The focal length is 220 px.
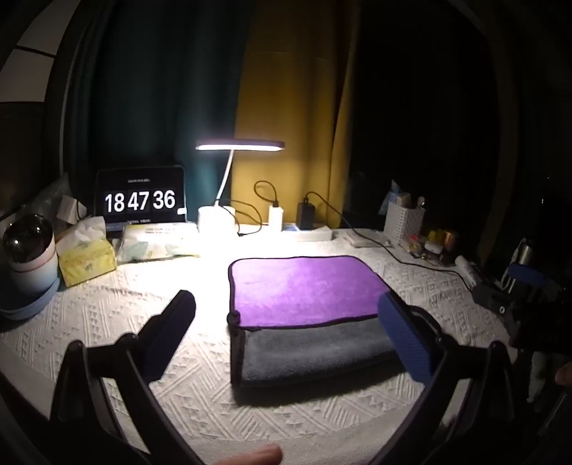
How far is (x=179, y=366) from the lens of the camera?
197 mm

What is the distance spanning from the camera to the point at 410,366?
66mm

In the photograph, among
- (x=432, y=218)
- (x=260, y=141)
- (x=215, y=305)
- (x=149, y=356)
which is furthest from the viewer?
(x=432, y=218)

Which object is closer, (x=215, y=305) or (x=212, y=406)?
(x=212, y=406)

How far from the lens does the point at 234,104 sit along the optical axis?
1.578 feet

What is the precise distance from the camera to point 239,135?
20.17 inches

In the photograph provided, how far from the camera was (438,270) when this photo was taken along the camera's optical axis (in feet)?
1.51

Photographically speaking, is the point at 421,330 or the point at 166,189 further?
the point at 166,189

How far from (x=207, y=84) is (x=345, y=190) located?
1.584 feet

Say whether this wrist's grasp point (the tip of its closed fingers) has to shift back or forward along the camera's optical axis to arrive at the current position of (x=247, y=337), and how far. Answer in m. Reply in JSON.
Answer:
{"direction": "forward", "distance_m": 0.119}

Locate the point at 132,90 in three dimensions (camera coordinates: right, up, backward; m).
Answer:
(-0.409, 0.377, -0.386)

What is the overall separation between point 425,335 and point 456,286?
0.49 meters

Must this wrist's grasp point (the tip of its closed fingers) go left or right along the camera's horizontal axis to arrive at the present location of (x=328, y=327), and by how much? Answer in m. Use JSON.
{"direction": "right", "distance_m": 0.060}

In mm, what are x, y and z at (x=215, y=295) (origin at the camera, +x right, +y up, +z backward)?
(-112, -103, -331)

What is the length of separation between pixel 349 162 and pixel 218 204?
385 millimetres

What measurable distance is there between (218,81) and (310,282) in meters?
0.52

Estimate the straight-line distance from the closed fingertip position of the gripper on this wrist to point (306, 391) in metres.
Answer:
0.16

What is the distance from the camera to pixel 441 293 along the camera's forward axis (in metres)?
0.36

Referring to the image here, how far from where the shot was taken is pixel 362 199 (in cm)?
66.4

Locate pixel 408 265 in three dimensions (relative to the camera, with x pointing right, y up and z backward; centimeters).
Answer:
(30.9, -8.6, -48.6)

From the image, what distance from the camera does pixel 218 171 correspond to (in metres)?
0.55

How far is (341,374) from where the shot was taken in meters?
0.22

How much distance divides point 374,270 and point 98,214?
0.67m

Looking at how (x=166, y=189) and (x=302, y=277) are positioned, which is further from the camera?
(x=166, y=189)

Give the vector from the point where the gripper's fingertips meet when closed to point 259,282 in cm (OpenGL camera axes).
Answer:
(-4.5, -5.5, -24.9)

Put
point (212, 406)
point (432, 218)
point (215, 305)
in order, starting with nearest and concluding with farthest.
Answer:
point (212, 406), point (215, 305), point (432, 218)

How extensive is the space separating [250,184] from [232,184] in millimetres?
51
